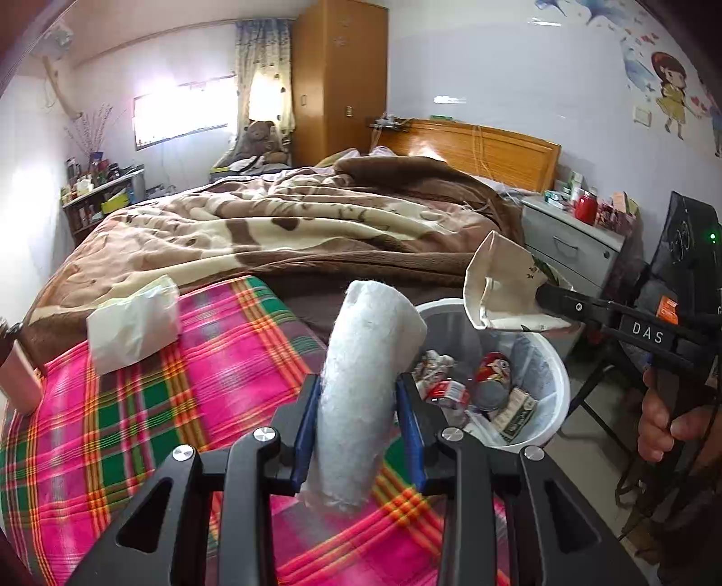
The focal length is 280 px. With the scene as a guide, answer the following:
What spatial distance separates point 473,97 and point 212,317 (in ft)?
5.757

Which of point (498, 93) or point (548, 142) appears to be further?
point (498, 93)

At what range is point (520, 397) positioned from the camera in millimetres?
303

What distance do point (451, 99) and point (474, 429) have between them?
6.077ft

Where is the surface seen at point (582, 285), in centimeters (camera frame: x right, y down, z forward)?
(75.2, -8.7, 69.8)

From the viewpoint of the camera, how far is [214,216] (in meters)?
0.889

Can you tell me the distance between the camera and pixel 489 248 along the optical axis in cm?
17.7

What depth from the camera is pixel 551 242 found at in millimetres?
754

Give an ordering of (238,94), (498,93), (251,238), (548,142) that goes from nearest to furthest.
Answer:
(251,238) → (548,142) → (498,93) → (238,94)

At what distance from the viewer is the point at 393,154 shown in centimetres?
166.2

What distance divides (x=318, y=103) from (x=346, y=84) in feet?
0.852

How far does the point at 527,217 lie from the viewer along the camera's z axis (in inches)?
31.32

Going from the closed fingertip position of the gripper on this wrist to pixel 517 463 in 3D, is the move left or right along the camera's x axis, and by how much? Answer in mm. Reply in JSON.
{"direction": "right", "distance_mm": 49}

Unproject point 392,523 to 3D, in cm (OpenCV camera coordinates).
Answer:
(2.6, 16.0, 16.3)

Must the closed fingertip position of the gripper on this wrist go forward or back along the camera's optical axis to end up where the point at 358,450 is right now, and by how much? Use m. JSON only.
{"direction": "back", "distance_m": 0.041}

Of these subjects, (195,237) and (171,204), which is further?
(171,204)

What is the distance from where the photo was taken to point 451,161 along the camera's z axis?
1.395 metres

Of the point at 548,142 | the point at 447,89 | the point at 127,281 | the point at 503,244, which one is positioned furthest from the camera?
the point at 447,89

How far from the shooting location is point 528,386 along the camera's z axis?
33.6 cm

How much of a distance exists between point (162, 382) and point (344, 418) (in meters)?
0.277

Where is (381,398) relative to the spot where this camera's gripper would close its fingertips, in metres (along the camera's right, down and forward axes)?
(0.009, -0.002, -0.029)

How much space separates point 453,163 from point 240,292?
1.484 metres

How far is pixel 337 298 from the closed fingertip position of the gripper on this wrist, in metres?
0.434

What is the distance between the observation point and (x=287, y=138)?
2180mm

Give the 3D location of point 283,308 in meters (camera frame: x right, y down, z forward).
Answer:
(-0.102, -0.003, 0.376)

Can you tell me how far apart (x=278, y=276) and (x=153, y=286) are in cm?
22.8

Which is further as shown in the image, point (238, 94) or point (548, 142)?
point (238, 94)
